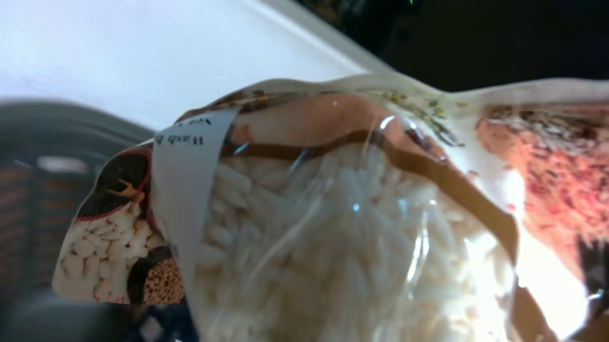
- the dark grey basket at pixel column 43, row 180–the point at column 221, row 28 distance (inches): 9.7
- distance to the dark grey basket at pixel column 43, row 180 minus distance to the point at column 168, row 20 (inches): -4.8
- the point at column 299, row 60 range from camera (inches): 16.6
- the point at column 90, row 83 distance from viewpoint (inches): 15.0
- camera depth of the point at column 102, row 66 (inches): 14.5
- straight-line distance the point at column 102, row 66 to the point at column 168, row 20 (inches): 4.0
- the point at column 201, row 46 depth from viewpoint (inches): 14.9
